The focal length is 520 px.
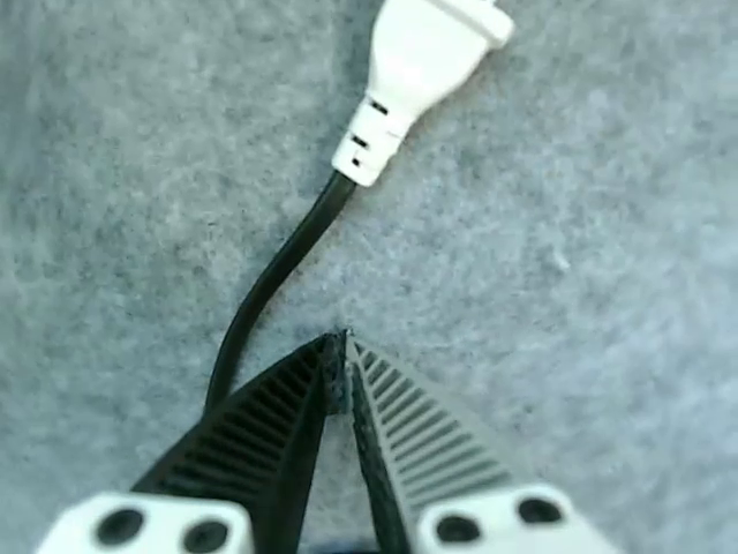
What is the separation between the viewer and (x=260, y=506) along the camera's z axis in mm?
83

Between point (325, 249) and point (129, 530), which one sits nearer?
point (129, 530)

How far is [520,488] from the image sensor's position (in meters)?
0.080

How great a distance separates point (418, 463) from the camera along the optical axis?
3.50 inches

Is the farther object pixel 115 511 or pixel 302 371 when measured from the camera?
pixel 302 371

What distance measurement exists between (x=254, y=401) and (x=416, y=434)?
0.105 ft

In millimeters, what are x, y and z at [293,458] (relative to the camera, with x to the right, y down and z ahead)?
(-14, 33, 96)

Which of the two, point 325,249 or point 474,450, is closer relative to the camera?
point 474,450

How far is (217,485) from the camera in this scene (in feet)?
0.280

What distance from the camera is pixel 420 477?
8.6cm

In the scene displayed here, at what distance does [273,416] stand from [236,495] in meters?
0.018

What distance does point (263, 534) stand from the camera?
0.259 feet

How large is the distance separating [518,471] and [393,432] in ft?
0.073

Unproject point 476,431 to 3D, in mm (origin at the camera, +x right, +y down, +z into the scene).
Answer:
(20, 27, 94)

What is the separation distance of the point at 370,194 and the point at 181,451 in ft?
0.229

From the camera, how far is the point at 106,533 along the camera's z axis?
7.3 centimetres

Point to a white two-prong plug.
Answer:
(420, 69)

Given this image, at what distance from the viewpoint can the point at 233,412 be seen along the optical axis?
3.84 inches
